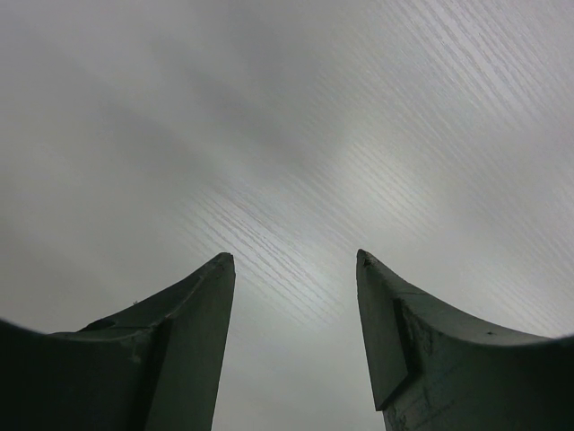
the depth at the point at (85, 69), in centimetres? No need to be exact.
Close to 18 centimetres.
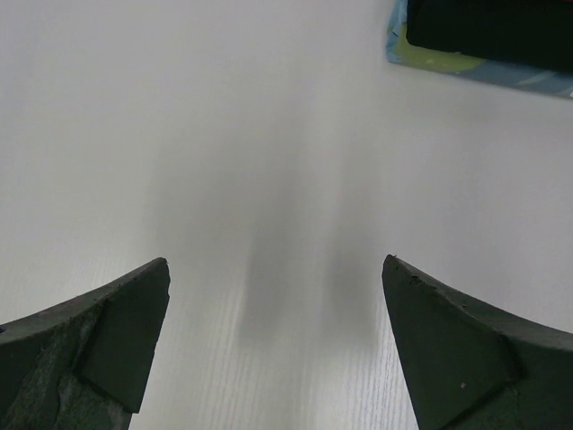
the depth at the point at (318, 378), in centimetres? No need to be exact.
Close to 22 centimetres.
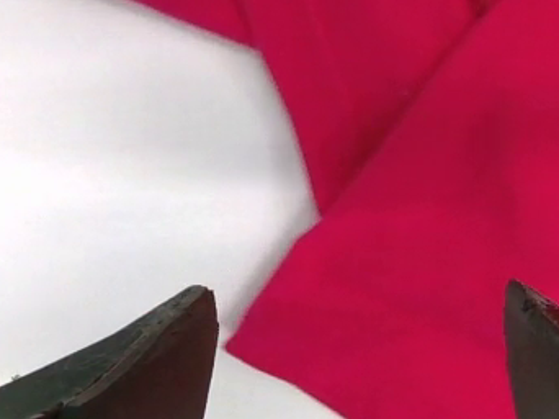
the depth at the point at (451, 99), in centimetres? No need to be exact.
Close to 20 centimetres.
